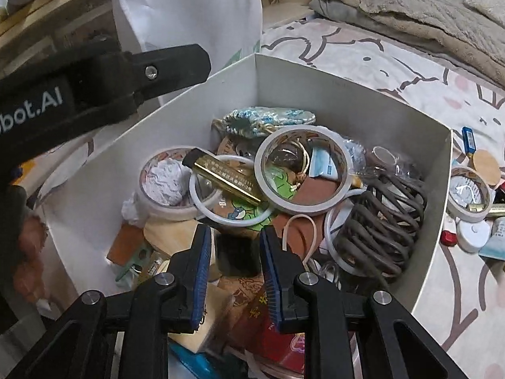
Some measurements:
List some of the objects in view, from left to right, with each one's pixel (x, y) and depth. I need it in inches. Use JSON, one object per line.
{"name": "white box", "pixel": [83, 218], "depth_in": 8.0}
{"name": "tape roll", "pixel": [186, 210], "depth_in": 8.1}
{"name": "white plastic ring", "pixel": [203, 209], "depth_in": 8.0}
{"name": "gold black lighter", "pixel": [226, 177], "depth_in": 8.8}
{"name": "red packet", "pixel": [255, 332], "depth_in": 4.6}
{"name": "white plastic ring", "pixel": [328, 241], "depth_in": 7.5}
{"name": "tape roll", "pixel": [341, 155], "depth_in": 8.6}
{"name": "black coiled cable", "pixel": [378, 237], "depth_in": 6.0}

